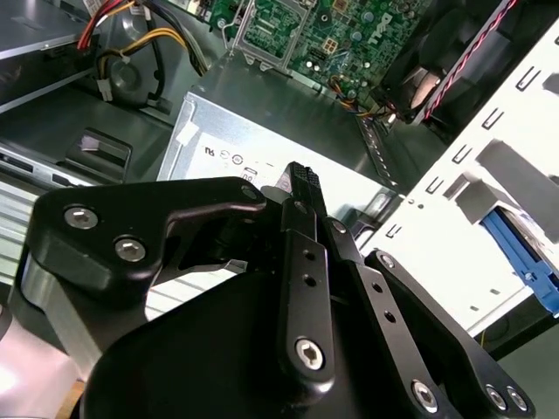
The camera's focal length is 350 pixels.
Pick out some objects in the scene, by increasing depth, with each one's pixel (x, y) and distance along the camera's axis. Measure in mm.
black cooling fan: [460, 52]; 189 mm
yellow cable: [160, 31]; 262 mm
blue plastic bracket: [536, 274]; 286 mm
green circuit board: [355, 42]; 295 mm

